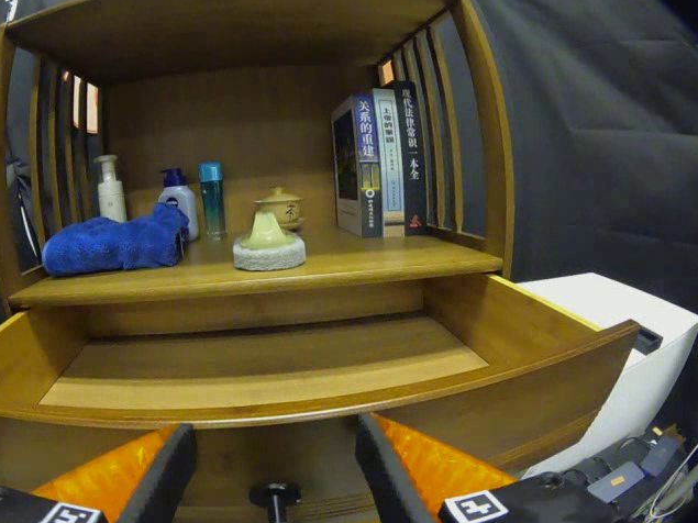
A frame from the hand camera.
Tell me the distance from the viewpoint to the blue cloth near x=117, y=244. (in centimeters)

approximately 30.9 centimeters

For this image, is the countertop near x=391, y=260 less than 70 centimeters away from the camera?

yes

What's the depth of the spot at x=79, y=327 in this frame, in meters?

approximately 0.347 meters

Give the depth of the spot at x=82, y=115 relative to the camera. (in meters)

approximately 0.393 meters

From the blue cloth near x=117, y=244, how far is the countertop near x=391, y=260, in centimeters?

approximately 27.8 centimeters

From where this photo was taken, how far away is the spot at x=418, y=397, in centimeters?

approximately 14.2 centimeters

